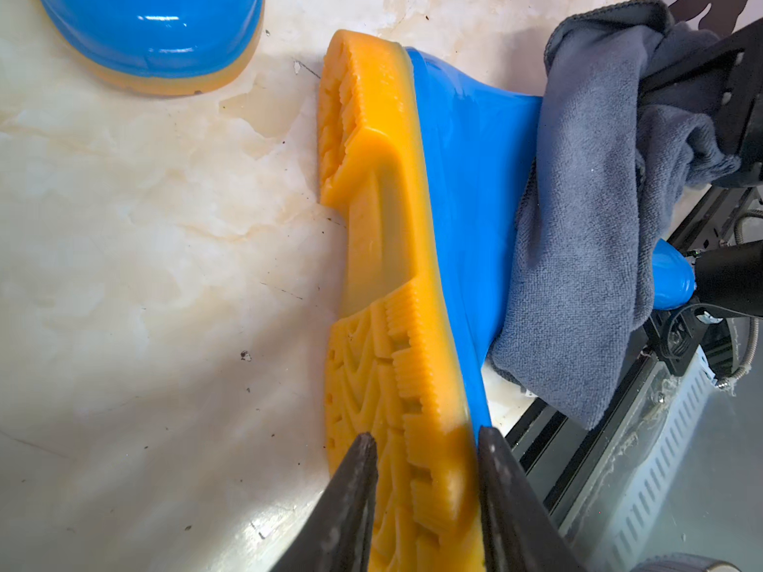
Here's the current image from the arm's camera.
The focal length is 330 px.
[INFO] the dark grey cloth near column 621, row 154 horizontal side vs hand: Right.
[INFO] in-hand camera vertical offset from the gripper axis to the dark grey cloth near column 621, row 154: Up 6 centimeters.
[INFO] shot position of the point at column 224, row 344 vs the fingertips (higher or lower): Higher.
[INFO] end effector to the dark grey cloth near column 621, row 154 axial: 12 centimeters.
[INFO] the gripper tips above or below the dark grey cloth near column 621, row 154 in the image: Below.
